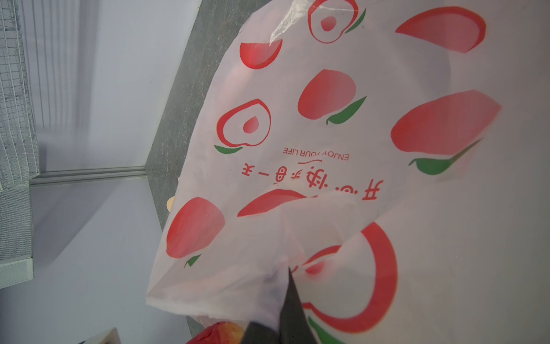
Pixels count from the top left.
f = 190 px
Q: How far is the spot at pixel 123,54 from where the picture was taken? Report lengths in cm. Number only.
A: 46.6
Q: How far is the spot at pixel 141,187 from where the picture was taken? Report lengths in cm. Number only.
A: 78.1
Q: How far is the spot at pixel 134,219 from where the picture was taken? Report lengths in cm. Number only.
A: 71.1
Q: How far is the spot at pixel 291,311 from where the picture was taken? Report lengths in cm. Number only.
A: 6.5
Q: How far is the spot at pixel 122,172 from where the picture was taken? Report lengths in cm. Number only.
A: 75.0
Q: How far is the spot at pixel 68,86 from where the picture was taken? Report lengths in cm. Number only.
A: 46.7
